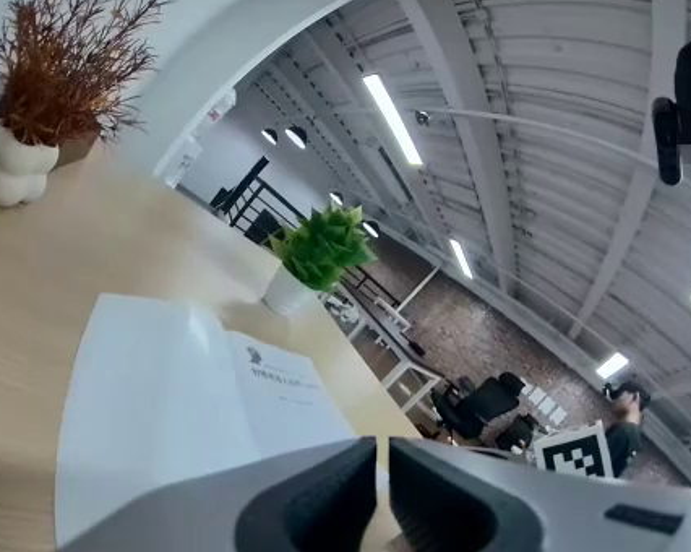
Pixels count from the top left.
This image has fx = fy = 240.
**Tell me how far into the scene the green potted plant near (325, 247) sits, measured from the camera.**
The depth is 1.7 ft.

**Which is more close to camera, the point at (578, 385) or the book near (174, 392)?**
That's the book near (174, 392).

**camera to the point at (213, 159) distance pls**
I'd estimate 15.1 ft.

**Looking at this photo, what's the depth of the point at (240, 151)?**
The depth is 15.6 ft.

**Find the real distance, not the image one, between the point at (266, 437) and the book near (174, 392).**
Approximately 0.3 ft.

**Estimate depth: the point at (429, 458).**
0.2 ft or so.

**How far does the camera sit from the point at (552, 205)?**
Around 6.9 ft.

**How much distance lies between the green potted plant near (325, 247) and the point at (213, 159), point to point?**
Roughly 17.6 ft.

